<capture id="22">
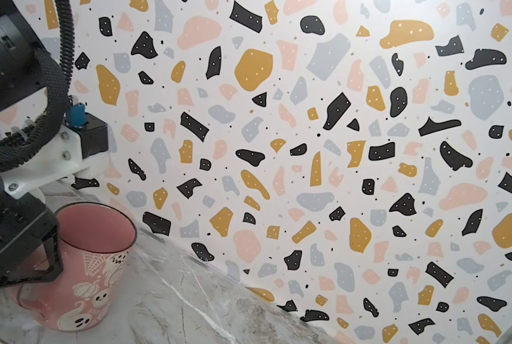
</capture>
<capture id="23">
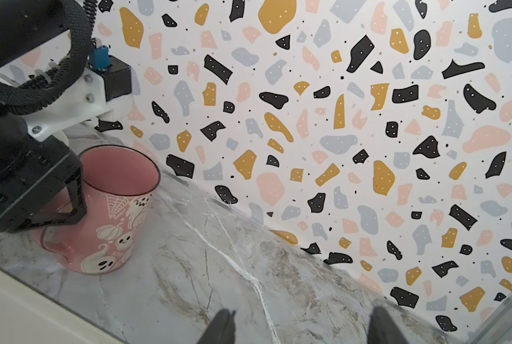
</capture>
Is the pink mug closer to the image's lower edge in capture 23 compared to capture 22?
no
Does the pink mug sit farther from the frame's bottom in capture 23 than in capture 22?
yes
